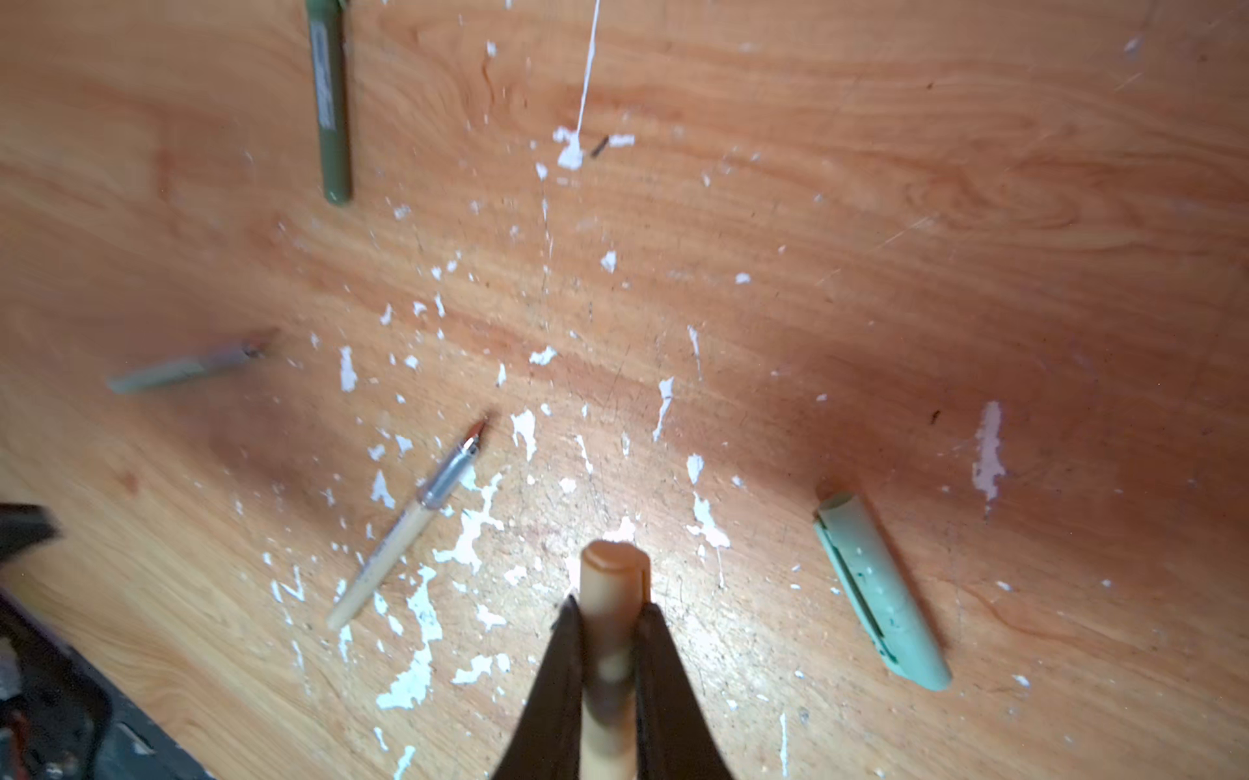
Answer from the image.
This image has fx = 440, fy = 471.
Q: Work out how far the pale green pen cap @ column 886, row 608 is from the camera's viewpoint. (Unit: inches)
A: 5.3 in
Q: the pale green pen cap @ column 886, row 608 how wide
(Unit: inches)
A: 0.7 in
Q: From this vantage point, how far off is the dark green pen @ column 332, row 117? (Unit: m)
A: 0.198 m
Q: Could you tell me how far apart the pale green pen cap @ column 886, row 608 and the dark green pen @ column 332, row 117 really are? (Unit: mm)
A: 283 mm
